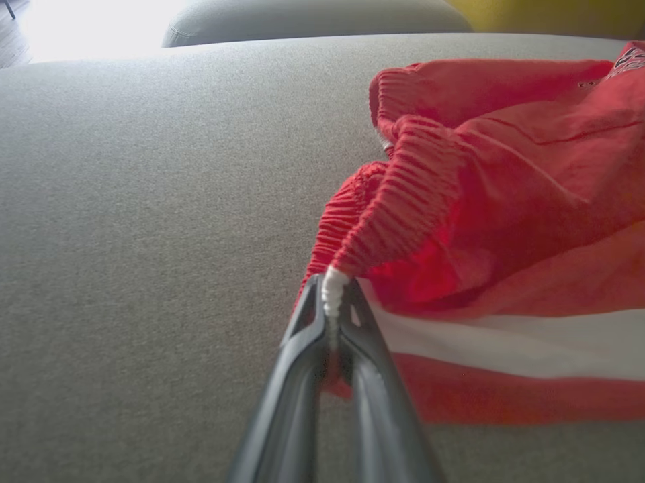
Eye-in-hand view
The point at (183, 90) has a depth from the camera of 24.8 cm.
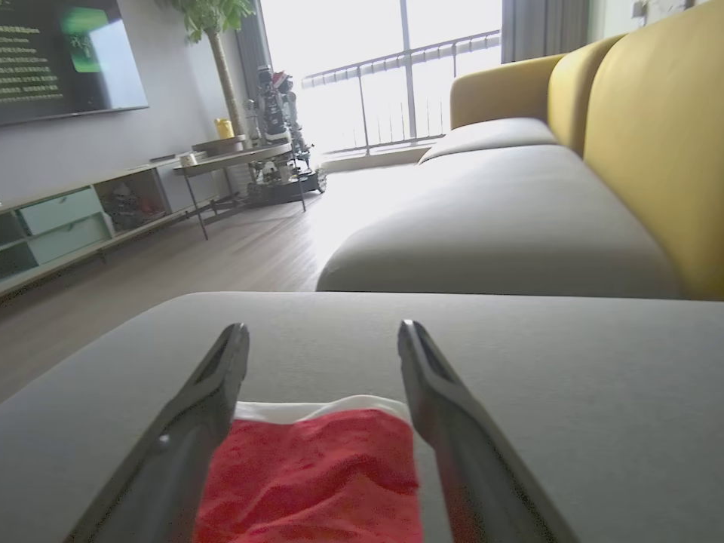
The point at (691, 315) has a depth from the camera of 33.7 cm.
